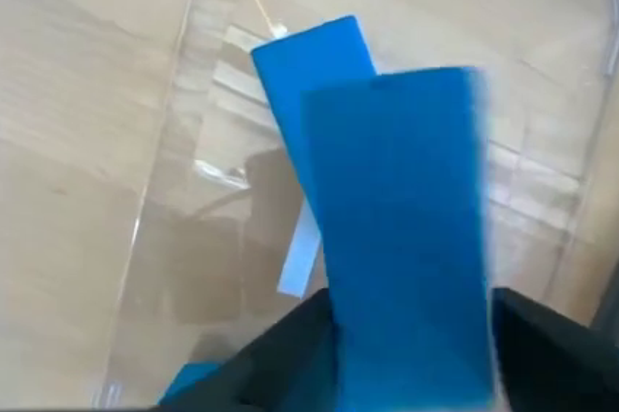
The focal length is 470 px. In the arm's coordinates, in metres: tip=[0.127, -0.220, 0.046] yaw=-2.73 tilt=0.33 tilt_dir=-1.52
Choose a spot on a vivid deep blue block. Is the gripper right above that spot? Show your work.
Vivid deep blue block: at (399, 236)
Going straight down, the gripper lands at: (414, 315)
Gap right in the image: about -0.008 m
Gap up in the image: about 0.020 m
Image right, in the arm's axes = (cos(yaw), sin(yaw)) = (cos(-2.73), sin(-2.73)) = (-0.916, -0.400)
Image up, in the arm's axes = (-sin(yaw), cos(yaw)) = (0.400, -0.916)
Move = gap right * image right + gap up * image up = -0.008 * (-0.916, -0.400) + 0.020 * (0.400, -0.916) = (0.015, -0.015) m
Goal = tip + move = (0.127, -0.220) + (0.015, -0.015) = (0.142, -0.235) m
Distance to move = sqrt(0.015^2 + (-0.015)^2) = 0.021 m
Lined up (within 0.02 m)? 0.021 >= 0.02, so no
